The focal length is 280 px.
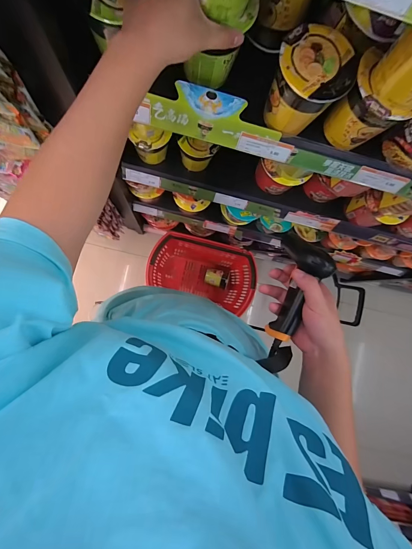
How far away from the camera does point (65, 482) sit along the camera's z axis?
0.17 meters

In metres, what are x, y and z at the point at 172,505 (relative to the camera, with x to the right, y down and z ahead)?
(-0.020, 0.139, 0.170)

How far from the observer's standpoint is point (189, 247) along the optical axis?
4.441 feet

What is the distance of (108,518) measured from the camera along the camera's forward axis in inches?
6.33

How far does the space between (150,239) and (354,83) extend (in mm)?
1241

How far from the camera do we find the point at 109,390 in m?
0.22

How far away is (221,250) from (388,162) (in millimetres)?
828

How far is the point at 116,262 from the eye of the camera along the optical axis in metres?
1.42

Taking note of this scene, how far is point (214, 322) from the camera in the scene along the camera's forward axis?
16.84 inches

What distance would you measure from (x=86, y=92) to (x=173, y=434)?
0.33 metres

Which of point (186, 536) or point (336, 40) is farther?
point (336, 40)

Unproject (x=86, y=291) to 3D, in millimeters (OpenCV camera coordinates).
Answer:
(-570, 80, 1346)

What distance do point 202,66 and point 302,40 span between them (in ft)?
0.46

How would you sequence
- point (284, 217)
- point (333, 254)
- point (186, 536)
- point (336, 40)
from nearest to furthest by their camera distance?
point (186, 536) → point (336, 40) → point (284, 217) → point (333, 254)

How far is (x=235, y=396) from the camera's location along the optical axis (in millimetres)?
288

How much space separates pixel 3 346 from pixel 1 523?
0.339 feet

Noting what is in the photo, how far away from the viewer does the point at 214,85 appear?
461 mm

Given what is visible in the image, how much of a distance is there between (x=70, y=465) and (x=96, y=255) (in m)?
1.27

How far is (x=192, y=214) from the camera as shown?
105.4cm

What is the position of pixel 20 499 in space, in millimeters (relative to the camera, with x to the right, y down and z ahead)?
(-102, 124, 155)

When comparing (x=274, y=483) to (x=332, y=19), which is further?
(x=332, y=19)

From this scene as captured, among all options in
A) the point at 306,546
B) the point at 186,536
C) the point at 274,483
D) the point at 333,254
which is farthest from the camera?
the point at 333,254

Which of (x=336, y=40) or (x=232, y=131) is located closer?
(x=336, y=40)
